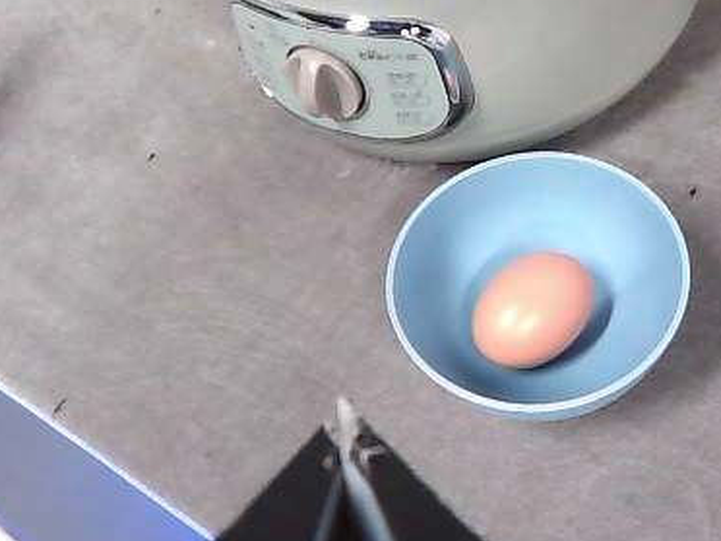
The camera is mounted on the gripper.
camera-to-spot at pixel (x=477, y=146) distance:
42.0 centimeters
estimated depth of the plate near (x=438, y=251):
39.2 centimeters
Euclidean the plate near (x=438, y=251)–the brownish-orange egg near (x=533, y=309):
5.2 centimeters
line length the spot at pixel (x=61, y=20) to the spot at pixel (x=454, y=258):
36.2 centimeters
